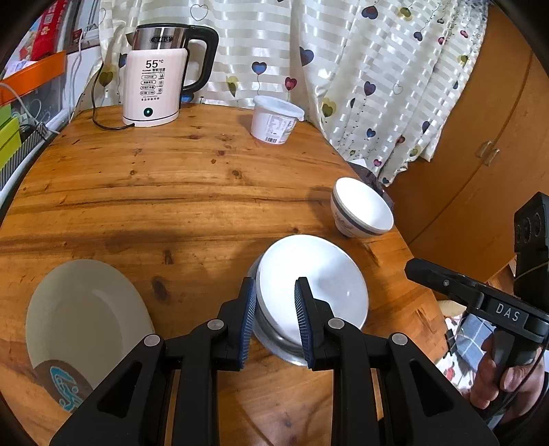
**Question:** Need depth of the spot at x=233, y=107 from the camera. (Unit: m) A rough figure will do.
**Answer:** approx. 0.55 m

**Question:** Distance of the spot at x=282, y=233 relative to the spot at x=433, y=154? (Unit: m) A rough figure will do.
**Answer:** approx. 0.97 m

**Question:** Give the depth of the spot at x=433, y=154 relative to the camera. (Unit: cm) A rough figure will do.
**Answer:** approx. 75 cm

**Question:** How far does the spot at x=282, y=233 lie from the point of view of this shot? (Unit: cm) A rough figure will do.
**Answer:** approx. 29 cm

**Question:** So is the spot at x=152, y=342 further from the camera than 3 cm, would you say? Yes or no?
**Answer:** yes

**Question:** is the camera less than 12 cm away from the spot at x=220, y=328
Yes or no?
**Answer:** yes

